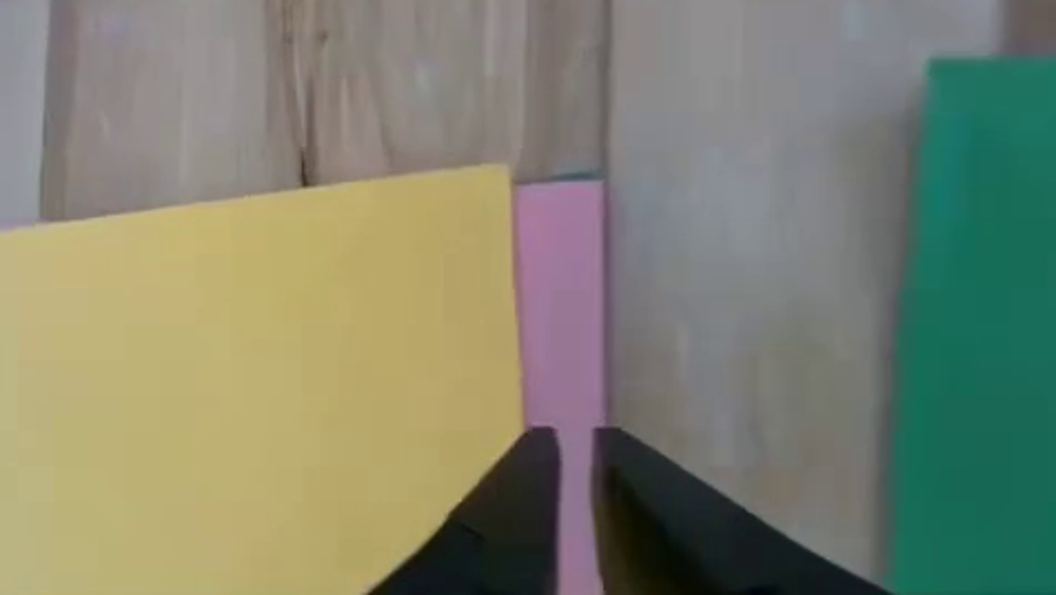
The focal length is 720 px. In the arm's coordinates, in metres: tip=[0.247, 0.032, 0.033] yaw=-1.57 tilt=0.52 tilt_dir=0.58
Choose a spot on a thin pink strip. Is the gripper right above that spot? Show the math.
Thin pink strip: pixel (560, 334)
Spot straight below the gripper: (627, 450)
Error right in the image ~ -0.013 m
Error up in the image ~ 0.024 m
Image right, in the arm's axes = (cos(yaw), sin(yaw)) = (cos(-1.57), sin(-1.57)) = (0.001, -1.000)
Image up, in the arm's axes = (-sin(yaw), cos(yaw)) = (1.000, 0.001)
Move = error right * image right + error up * image up = -0.013 * (0.001, -1.000) + 0.024 * (1.000, 0.001) = (0.024, 0.013) m
Goal = tip + move = (0.247, 0.032) + (0.024, 0.013) = (0.271, 0.045) m
Distance to move = sqrt(0.024**2 + 0.013**2) = 0.027 m
Lined up (within 0.02 m)? 0.027 >= 0.02, so no
